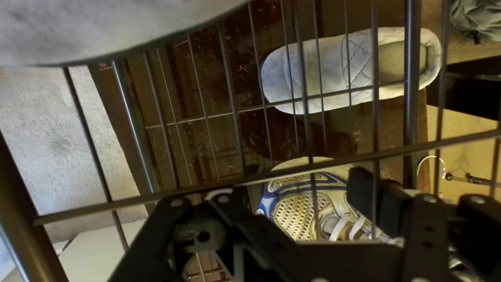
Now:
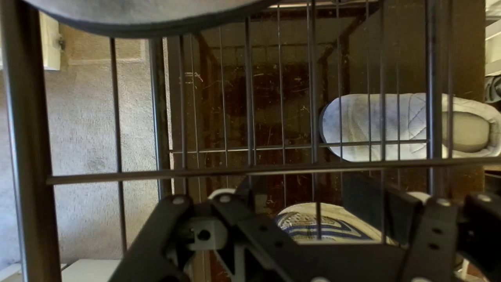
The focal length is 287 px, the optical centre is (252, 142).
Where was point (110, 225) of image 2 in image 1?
[97, 196]
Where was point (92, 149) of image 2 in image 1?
[50, 129]
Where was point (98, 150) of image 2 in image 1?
[57, 130]
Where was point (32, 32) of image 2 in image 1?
moved
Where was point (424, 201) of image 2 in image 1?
on the gripper
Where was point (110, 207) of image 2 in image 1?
[90, 181]
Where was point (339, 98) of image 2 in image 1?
[272, 53]
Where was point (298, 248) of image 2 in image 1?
on the gripper
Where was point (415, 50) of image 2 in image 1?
out of view
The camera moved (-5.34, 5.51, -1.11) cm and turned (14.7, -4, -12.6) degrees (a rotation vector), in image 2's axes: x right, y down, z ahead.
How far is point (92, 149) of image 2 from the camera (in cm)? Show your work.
In image 1: (50, 129)
Lens distortion: small
Without the rotation = (50, 129) rotated by (-14.7, 4, 12.6) degrees = (78, 161)
Parallax in x = 78 - 92 = -14 px
Pixels from centre = 78 - 252 = -174 px
Depth = (focal length * move right - pixels from centre * move ahead) / parallax = (287 * (-5.34) - (-174) * (-1.11)) / (-14) = (-1532.58 - 193.14) / (-14) = -1725.72 / (-14) = 123.3 cm
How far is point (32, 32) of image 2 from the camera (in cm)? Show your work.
In image 1: it moved, so can't triangulate
Estimated depth ~ 12.0 cm
